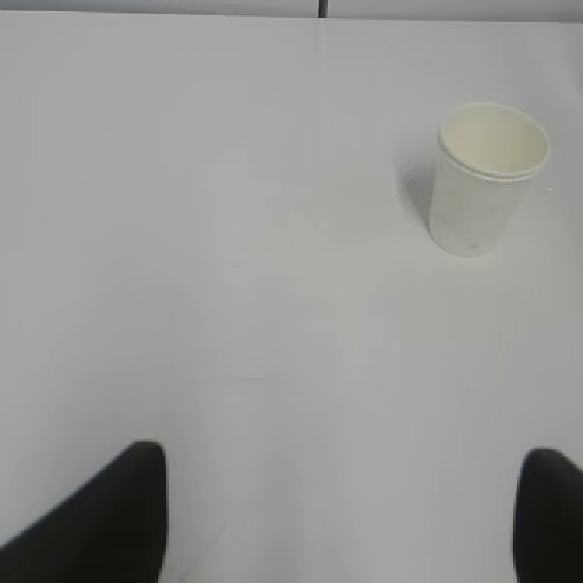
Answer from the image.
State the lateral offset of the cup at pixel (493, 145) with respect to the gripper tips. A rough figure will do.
10 centimeters to the right
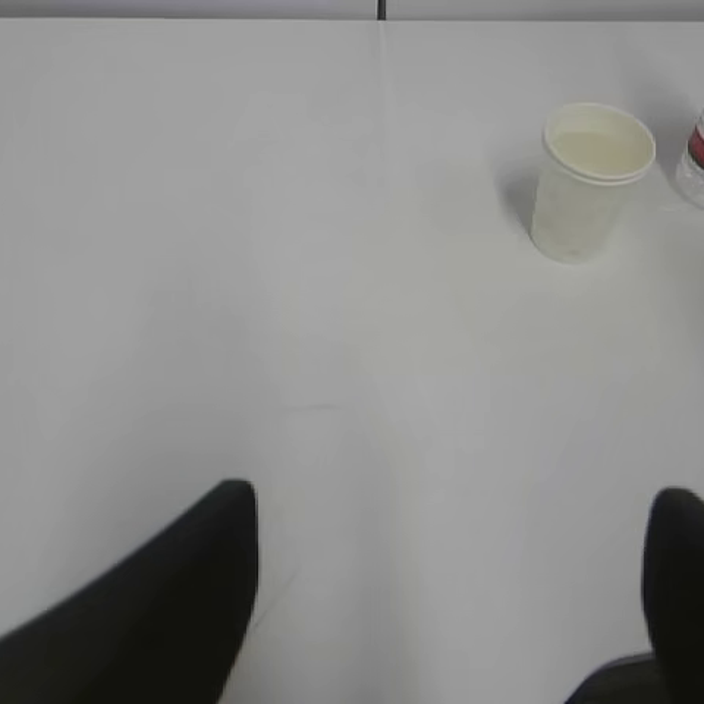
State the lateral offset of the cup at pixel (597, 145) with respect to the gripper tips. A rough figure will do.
9 centimeters to the right
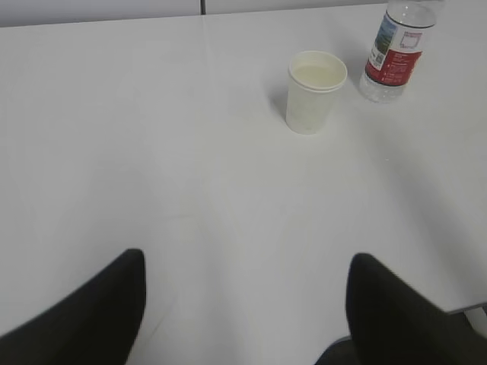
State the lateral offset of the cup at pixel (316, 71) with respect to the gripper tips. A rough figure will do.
9 centimeters to the right
